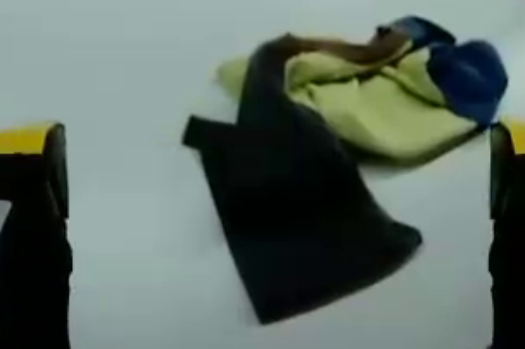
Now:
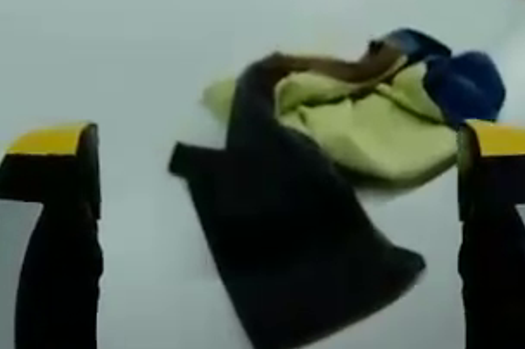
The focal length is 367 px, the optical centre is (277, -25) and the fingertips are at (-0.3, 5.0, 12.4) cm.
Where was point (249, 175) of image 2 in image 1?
[258, 149]
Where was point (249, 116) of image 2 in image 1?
[260, 93]
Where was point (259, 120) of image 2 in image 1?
[270, 96]
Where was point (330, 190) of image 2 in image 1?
[335, 165]
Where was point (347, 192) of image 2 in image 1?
[352, 168]
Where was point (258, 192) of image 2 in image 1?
[266, 164]
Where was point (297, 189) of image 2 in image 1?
[306, 164]
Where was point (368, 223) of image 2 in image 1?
[370, 199]
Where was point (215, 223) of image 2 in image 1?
[225, 194]
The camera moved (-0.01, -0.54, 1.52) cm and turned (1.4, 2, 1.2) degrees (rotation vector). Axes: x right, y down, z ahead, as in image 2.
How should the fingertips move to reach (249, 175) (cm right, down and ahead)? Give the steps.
Match in image 1: (258, 149)
Lens distortion: too large to triangulate
Depth by eye ≈ 20.5 cm
Right of the camera ≈ -1.7 cm
Down from the camera ≈ 12.5 cm
Offset = (right, down, depth) - fingertips = (-1.7, 12.5, 20.5) - (-0.3, 5.0, 12.4) = (-1.4, 7.5, 8.1) cm
Is that point where the fingertips would close? no
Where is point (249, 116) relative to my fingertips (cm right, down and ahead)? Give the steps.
Match in image 1: (260, 93)
Lens distortion: too large to triangulate
Depth by eye ≈ 23.3 cm
Right of the camera ≈ -1.9 cm
Down from the camera ≈ 9.5 cm
Offset = (right, down, depth) - fingertips = (-1.9, 9.5, 23.3) - (-0.3, 5.0, 12.4) = (-1.6, 4.5, 10.9) cm
Is that point where the fingertips would close? no
